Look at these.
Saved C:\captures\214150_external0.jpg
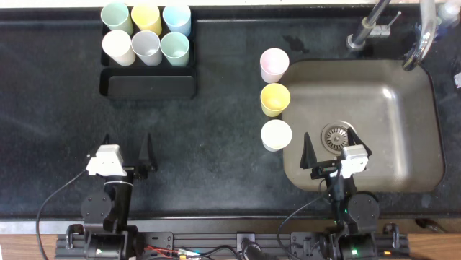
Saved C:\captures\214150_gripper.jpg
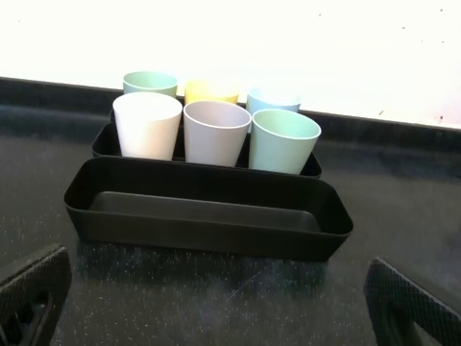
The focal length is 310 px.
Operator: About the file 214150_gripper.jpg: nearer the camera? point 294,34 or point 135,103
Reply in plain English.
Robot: Checking point 294,34 against point 135,103, the one with less depth is point 135,103.
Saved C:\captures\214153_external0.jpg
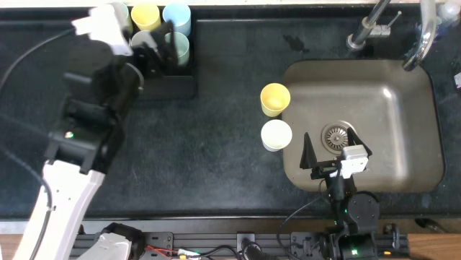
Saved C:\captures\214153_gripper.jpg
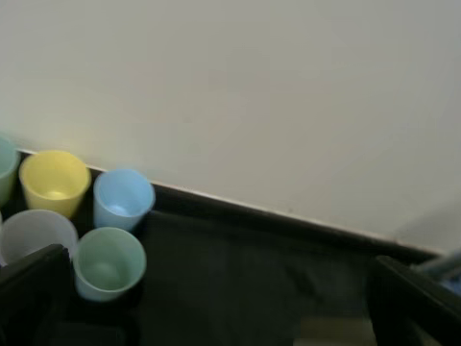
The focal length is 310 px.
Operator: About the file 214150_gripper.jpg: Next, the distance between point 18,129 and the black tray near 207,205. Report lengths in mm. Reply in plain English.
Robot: The black tray near 207,205 lies at a distance from point 18,129 of about 311 millimetres.
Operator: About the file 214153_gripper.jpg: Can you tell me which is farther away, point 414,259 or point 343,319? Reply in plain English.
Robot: Of point 414,259 and point 343,319, the one with the larger depth is point 414,259.
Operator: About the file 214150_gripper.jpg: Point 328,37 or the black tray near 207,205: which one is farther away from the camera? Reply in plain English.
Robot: From the camera's viewpoint, the farther of point 328,37 and the black tray near 207,205 is point 328,37.
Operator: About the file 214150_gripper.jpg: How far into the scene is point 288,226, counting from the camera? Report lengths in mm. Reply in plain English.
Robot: The estimated depth of point 288,226 from the camera is 341 millimetres.
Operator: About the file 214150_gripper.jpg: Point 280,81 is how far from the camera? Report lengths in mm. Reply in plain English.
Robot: Point 280,81 is at a depth of 486 millimetres.
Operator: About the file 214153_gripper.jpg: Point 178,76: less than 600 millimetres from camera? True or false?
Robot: true
